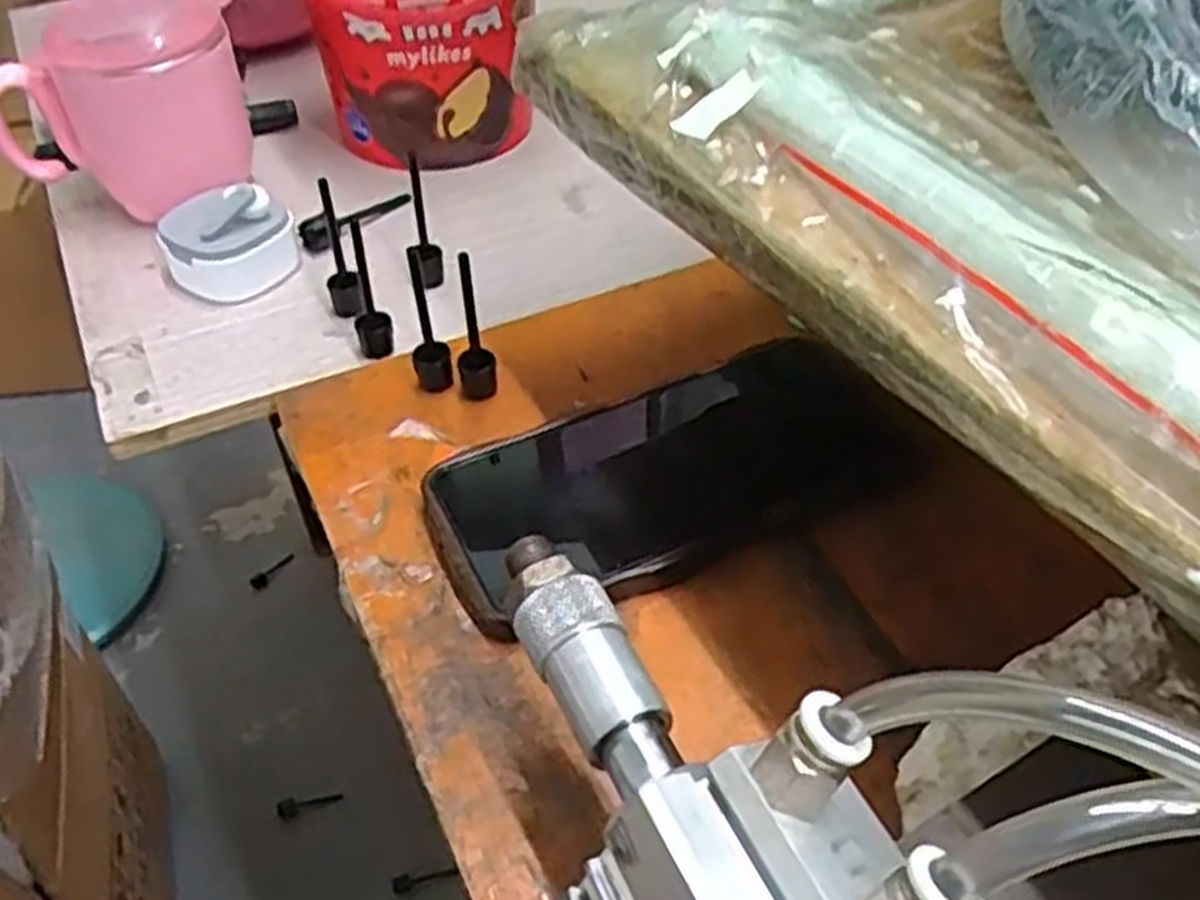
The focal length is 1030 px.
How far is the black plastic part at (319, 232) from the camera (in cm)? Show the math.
Endpoints: (302, 244), (407, 192)
Actual size ~ 5.7 cm
Apparent size = sqrt((407 - 302)**2 + (244 - 192)**2) = 117 px
Depth = focal length * actual size / apparent size = 1030 * 5.7 / 117 = 50.2 cm
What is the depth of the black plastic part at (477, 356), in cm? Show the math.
Endpoints: (466, 252), (473, 401)
Actual size ~ 5.7 cm
Apparent size = sqrt((473 - 466)**2 + (401 - 252)**2) = 149 px
Depth = focal length * actual size / apparent size = 1030 * 5.7 / 149 = 39.4 cm
